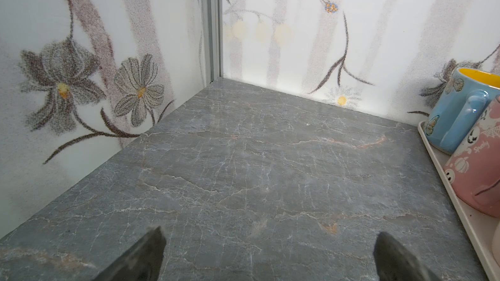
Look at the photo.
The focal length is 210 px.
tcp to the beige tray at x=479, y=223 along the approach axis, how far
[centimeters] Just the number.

10.4

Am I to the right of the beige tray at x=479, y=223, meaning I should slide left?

No

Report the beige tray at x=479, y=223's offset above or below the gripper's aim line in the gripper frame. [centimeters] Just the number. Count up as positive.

-12.3

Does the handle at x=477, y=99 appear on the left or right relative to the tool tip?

right

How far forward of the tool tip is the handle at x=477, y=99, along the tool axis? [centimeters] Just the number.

19.7

